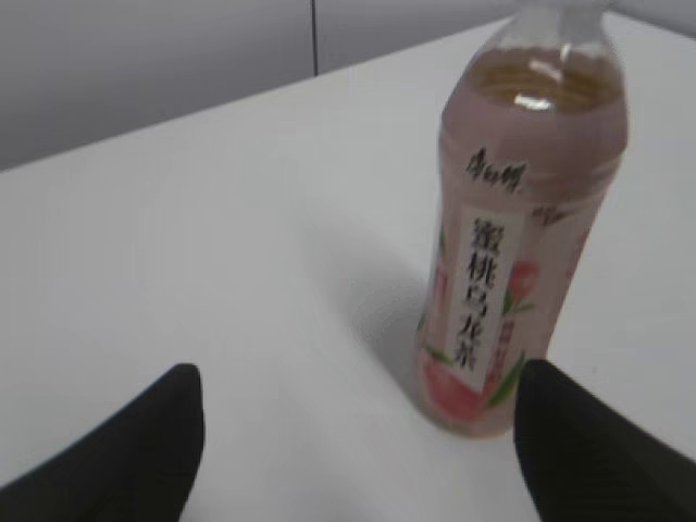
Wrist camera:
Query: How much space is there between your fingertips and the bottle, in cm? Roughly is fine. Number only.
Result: 9
